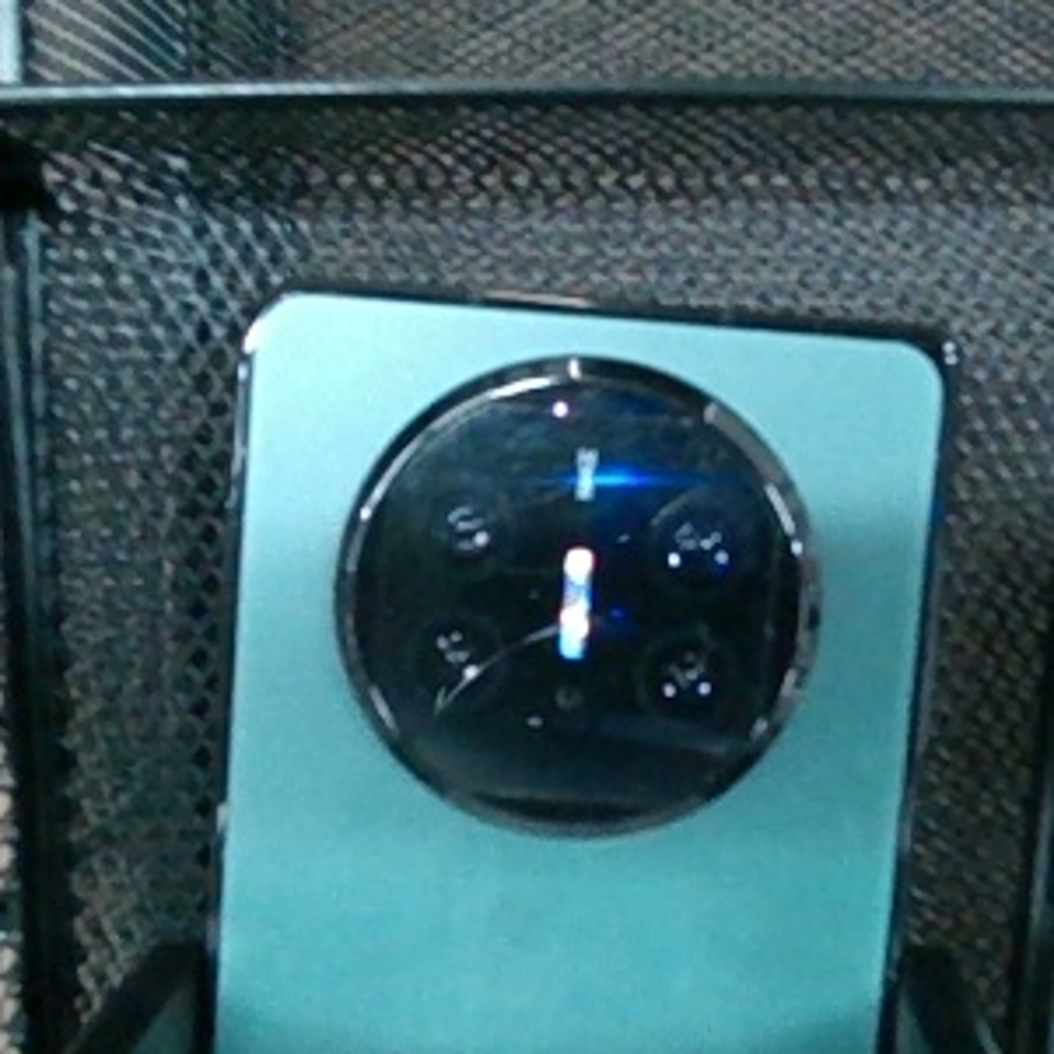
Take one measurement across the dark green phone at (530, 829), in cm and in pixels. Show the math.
Actual size ~ 6.9 cm
Edges: (223, 814), (901, 848)
Apparent size = sqrt((901 - 223)**2 + (848 - 814)**2) = 679 px
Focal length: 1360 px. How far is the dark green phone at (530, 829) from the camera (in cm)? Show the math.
Depth = focal length * actual size / apparent size = 1360 * 6.9 / 679 = 13.8 cm
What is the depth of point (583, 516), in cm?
12.9
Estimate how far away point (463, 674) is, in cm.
13.0
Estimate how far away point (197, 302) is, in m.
0.163
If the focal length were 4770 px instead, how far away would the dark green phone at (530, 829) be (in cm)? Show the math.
Depth = focal length * actual size / apparent size = 4770 * 6.9 / 679 = 48.5 cm
